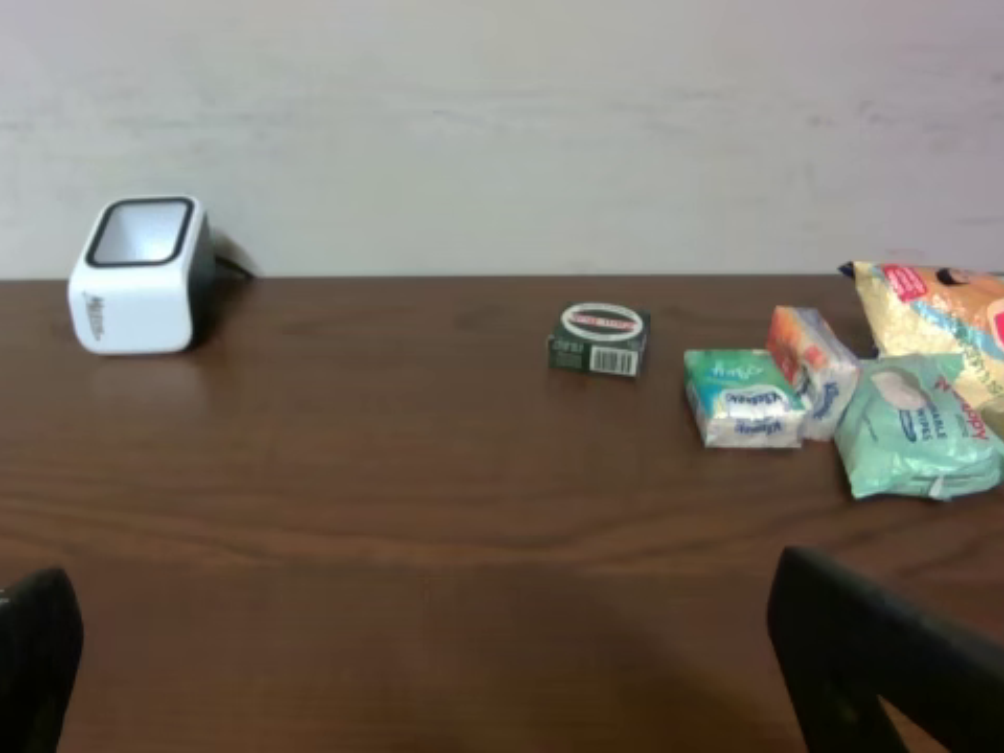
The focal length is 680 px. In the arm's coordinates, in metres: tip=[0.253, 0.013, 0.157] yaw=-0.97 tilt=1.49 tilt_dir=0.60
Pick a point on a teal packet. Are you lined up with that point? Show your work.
Teal packet: pixel (921, 448)
Where the gripper would land, going straight down: below the image
Offset right in the image ≈ 0.253 m
Offset up in the image ≈ 0.215 m
Image right, in the arm's axes = (cos(yaw), sin(yaw)) = (cos(-0.97), sin(-0.97)) = (0.565, -0.825)
Image up, in the arm's axes = (-sin(yaw), cos(yaw)) = (0.825, 0.565)
Move = offset right × image right + offset up × image up = 0.253 × (0.565, -0.825) + 0.215 × (0.825, 0.565) = (0.320, -0.087) m
Target = tip + move = (0.253, 0.013) + (0.320, -0.087) = (0.573, -0.074) m
Distance to move = √(0.320² + (-0.087)²) = 0.332 m
Lined up (within 0.02 m)? 0.332 ≥ 0.02, so no
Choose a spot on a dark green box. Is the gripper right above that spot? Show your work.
Dark green box: pixel (595, 344)
Where the gripper would land, going straight down: below the image
Offset right in the image ≈ 0.115 m
Offset up in the image ≈ 0.342 m
Image right, in the arm's axes = (cos(yaw), sin(yaw)) = (cos(-0.97), sin(-0.97)) = (0.565, -0.825)
Image up, in the arm's axes = (-sin(yaw), cos(yaw)) = (0.825, 0.565)
Move = offset right × image right + offset up × image up = 0.115 × (0.565, -0.825) + 0.342 × (0.825, 0.565) = (0.347, 0.098) m
Target = tip + move = (0.253, 0.013) + (0.347, 0.098) = (0.600, 0.111) m
Distance to move = √(0.347² + 0.098²) = 0.361 m
Lined up (within 0.02 m)? 0.361 ≥ 0.02, so no
